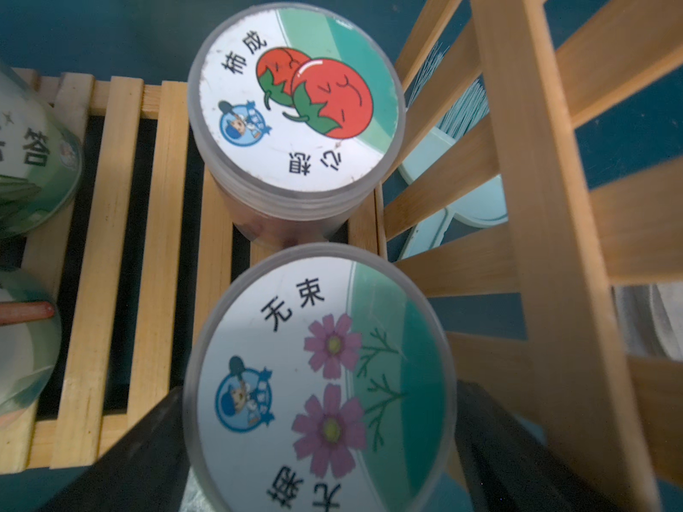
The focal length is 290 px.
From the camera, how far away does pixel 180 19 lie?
0.213 meters

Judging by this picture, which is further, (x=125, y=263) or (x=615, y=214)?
(x=125, y=263)

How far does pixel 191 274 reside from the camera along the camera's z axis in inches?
7.06

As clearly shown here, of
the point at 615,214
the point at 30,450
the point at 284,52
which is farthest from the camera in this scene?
the point at 30,450

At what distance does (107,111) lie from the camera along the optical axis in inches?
6.72

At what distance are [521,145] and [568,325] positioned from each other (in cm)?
4.7

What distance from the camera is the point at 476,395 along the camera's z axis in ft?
0.289

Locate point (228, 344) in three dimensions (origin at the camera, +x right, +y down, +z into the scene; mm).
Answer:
(-33, 24, 83)

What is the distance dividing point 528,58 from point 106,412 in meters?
0.233

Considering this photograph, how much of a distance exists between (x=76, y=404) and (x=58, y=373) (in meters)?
0.023

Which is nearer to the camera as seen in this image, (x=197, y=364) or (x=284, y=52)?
(x=197, y=364)

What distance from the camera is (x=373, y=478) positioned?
0.081m

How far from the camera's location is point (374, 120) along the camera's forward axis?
4.41 inches

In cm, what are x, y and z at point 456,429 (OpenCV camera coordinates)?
(3.6, 5.1, 9.8)

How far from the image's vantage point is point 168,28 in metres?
0.209

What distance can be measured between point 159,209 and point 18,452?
0.131m

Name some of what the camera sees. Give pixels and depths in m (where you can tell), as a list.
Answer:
- tomato-lid jar [295,120]: 0.104 m
- seed container [327,346]

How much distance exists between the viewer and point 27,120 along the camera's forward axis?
0.119 m
